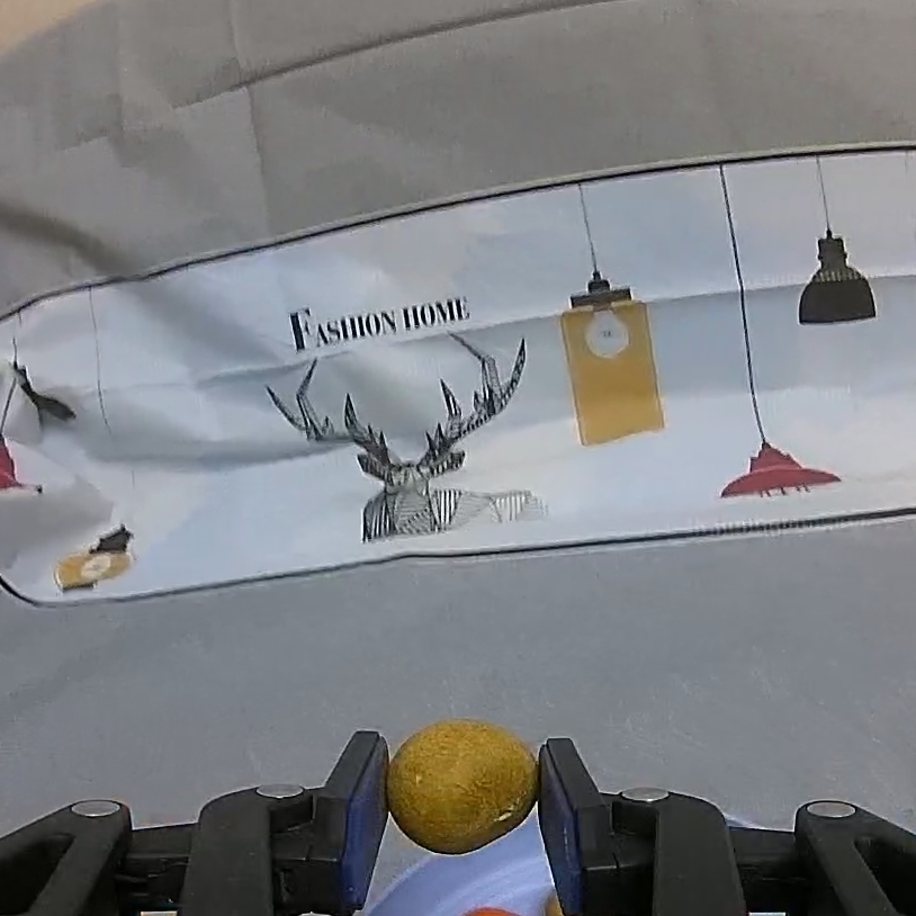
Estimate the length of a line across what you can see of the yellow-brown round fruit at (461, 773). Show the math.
Real size: about 2.2 cm
Edge pixels: (461, 719), (461, 853)
Size in the image = 853 - 719 = 134 px
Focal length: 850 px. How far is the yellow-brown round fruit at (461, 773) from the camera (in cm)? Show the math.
Distance from the camera = focal length * real size / size in the image = 850 * 2.2 / 134 = 14.0 cm
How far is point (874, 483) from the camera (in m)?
0.498
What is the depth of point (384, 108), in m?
0.527
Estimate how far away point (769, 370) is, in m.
0.566
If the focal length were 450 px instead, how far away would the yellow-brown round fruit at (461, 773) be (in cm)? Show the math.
Distance from the camera = focal length * real size / size in the image = 450 * 2.2 / 134 = 7.4 cm
